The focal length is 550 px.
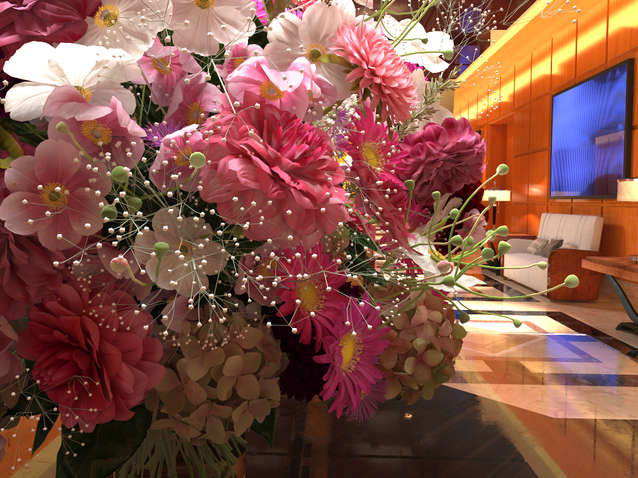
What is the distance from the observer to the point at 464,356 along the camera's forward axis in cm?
115

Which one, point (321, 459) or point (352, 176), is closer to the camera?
point (352, 176)

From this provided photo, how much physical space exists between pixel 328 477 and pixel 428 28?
7115 mm

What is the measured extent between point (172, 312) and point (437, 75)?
9853 millimetres

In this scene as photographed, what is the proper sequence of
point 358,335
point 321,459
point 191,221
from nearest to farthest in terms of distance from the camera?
point 191,221, point 358,335, point 321,459

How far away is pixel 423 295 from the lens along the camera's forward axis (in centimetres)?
52

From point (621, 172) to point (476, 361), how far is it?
5574 mm

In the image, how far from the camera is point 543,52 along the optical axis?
8182 mm

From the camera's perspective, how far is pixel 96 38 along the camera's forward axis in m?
0.36

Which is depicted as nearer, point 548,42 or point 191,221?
point 191,221

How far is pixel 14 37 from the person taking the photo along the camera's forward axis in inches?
13.8

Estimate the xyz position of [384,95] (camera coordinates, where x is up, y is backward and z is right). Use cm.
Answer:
(9, -42, 5)

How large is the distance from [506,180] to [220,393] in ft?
37.1

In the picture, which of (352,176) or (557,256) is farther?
(557,256)

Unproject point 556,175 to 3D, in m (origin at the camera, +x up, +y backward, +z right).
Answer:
(0.56, -7.50, 3.23)

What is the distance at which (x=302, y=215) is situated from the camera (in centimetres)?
34

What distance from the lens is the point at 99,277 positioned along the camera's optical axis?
0.39 meters

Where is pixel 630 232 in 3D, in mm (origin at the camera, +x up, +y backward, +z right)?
(-161, -5722, 3232)

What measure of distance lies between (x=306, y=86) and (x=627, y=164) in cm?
626

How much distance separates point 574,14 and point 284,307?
8.07 meters

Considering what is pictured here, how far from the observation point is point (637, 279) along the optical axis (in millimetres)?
4004

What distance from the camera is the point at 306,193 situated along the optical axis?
1.16ft

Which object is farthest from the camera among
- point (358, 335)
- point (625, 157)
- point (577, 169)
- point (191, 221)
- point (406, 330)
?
point (577, 169)
